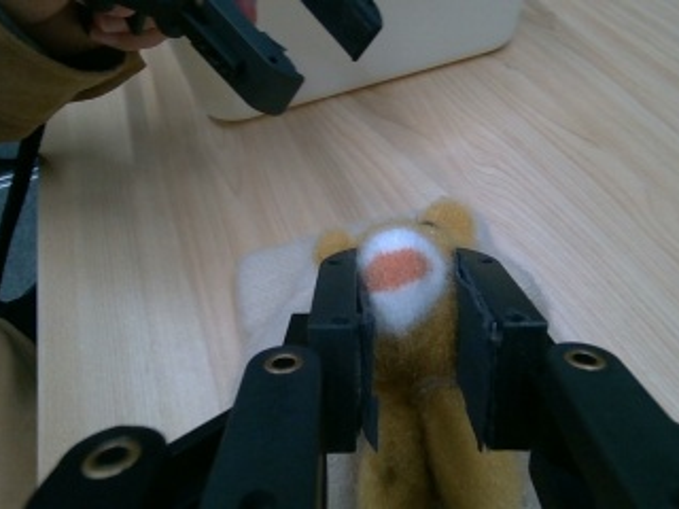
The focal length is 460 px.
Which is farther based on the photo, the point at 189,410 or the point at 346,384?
the point at 189,410

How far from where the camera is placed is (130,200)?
30.6 centimetres

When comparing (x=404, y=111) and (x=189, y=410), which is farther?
(x=404, y=111)

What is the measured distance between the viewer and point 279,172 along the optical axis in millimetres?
307

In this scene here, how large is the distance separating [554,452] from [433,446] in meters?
0.024

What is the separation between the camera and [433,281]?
0.089 meters

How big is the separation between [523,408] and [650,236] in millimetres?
232

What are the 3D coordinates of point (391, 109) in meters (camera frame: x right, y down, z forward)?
(0.038, -0.106, 0.334)

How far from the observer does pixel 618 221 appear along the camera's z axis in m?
0.258

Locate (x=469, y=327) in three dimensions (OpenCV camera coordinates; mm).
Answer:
(23, 13, 80)

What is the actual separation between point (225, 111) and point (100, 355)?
0.596 ft

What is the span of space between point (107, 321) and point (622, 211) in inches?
11.74

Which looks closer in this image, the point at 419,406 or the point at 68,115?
the point at 419,406

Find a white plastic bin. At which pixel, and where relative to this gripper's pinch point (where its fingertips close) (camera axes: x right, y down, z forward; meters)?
(427, 32), offset (0.048, -0.164, 0.212)

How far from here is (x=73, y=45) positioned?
0.254m

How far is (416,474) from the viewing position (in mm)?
83

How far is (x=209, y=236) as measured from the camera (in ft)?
0.923

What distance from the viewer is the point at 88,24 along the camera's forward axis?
23.7 cm
